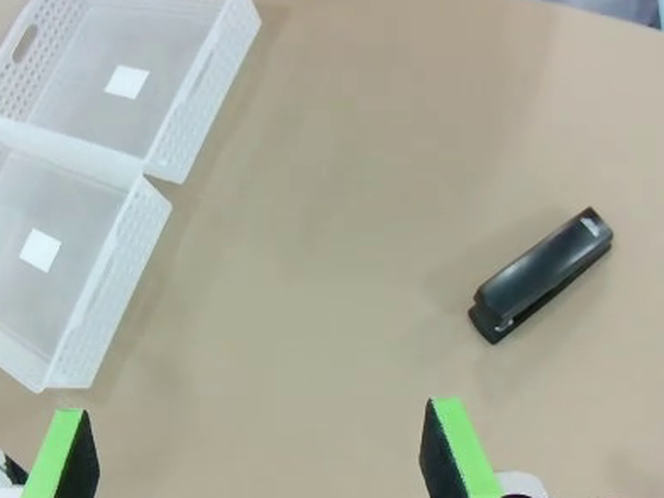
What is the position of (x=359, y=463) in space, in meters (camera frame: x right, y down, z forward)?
(0.024, 0.162, 0.448)

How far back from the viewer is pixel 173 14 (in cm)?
63.9

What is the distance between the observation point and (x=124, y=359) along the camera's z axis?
53.3 centimetres

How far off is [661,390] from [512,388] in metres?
0.115

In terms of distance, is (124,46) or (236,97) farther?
(124,46)

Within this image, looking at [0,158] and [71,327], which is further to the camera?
[0,158]

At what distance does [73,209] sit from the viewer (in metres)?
0.601

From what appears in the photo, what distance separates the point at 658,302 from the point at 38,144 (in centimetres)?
60.5

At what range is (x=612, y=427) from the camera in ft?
1.321

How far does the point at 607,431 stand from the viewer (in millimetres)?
403

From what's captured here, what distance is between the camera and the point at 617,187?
1.485 ft

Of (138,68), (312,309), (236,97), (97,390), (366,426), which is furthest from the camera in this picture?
(138,68)

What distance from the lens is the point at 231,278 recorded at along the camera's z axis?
526 mm

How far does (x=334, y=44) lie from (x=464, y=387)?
0.336 meters

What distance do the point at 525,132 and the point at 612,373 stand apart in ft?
0.669

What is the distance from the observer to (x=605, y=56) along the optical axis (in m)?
0.486

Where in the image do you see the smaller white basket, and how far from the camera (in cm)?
(214,55), 53.6 cm

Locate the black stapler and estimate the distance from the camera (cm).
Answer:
(539, 271), 40.4 cm

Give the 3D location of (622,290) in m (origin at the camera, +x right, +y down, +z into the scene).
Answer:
(0.220, 0.031, 0.429)
